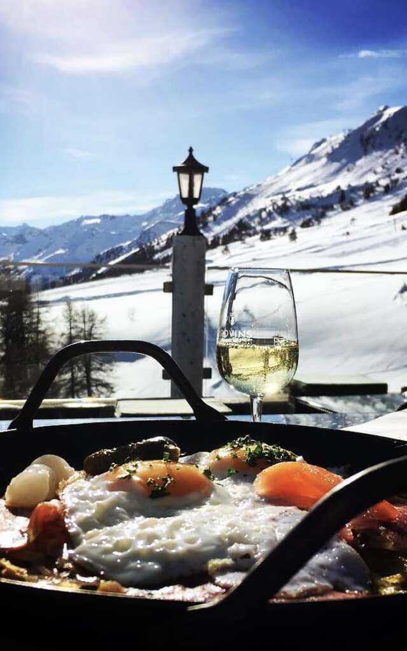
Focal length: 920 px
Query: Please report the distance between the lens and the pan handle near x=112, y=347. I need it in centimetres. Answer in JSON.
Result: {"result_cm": 52.8}
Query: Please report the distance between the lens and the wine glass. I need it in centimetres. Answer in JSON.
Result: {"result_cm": 66.1}
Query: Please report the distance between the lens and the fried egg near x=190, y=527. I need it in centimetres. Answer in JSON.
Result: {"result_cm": 40.5}
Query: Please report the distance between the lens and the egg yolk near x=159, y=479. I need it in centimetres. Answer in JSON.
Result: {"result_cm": 44.3}
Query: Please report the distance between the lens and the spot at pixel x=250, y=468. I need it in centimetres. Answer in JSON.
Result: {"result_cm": 48.6}
